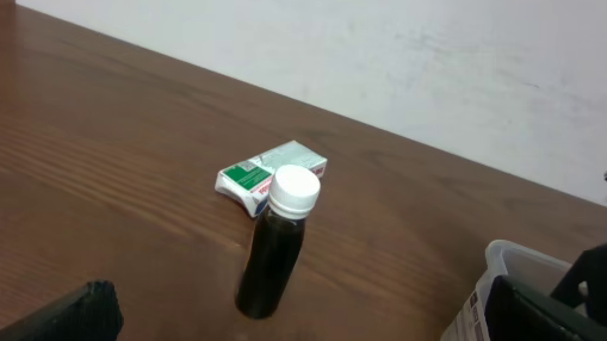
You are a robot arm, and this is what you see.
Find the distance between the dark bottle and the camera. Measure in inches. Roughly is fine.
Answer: The distance from the camera to the dark bottle is 9 inches.
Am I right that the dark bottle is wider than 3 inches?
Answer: No.
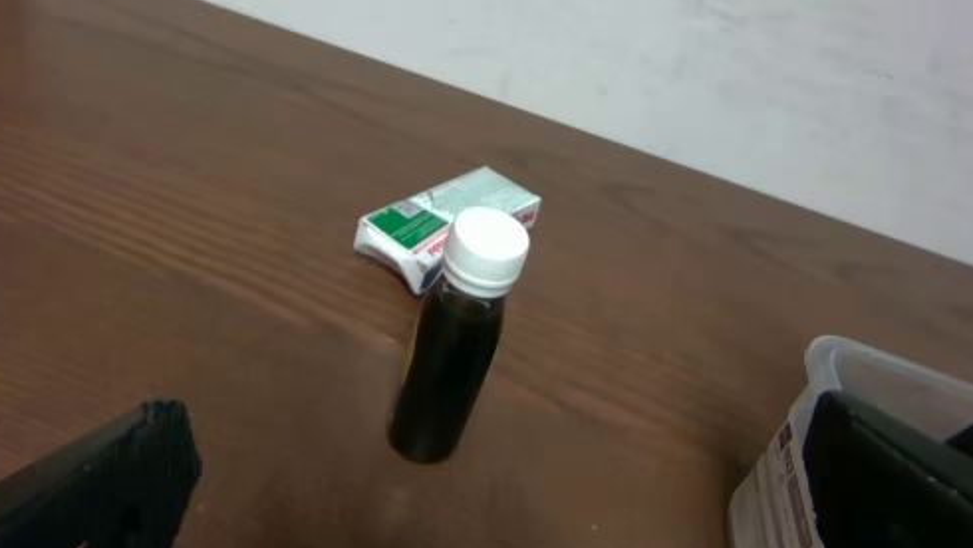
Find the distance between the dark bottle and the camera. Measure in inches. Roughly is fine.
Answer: The distance from the camera to the dark bottle is 9 inches.
